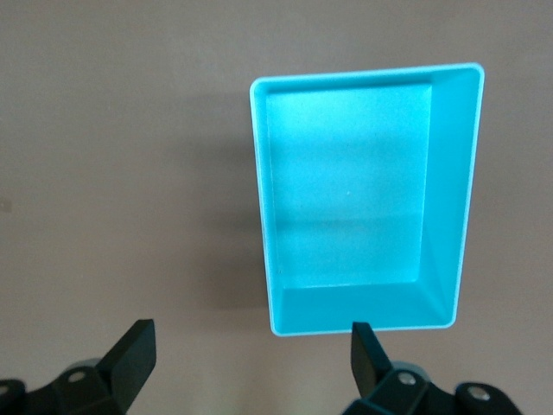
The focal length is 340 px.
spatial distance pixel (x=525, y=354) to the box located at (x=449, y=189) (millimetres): 375
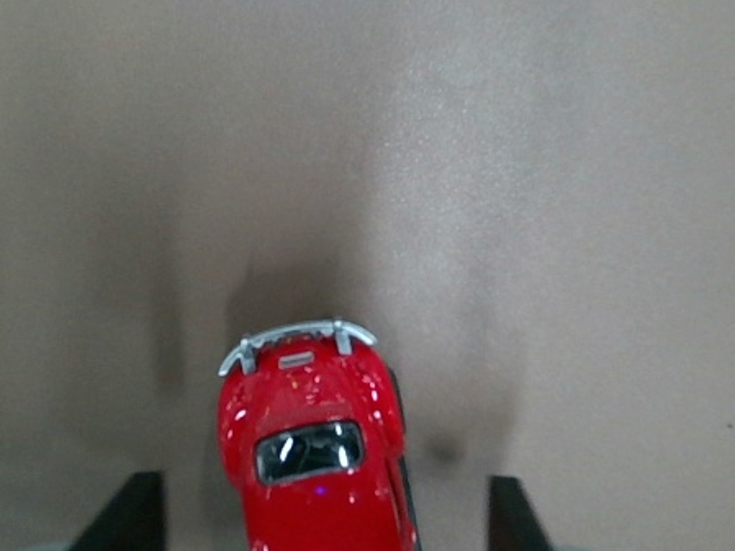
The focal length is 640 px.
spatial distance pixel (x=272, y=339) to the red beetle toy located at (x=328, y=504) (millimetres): 45
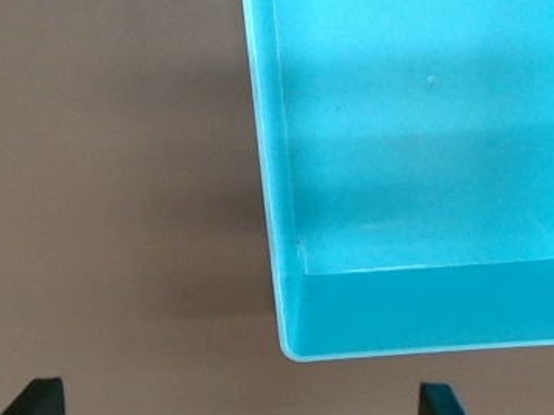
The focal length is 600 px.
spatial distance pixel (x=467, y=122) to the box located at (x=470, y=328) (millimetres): 149
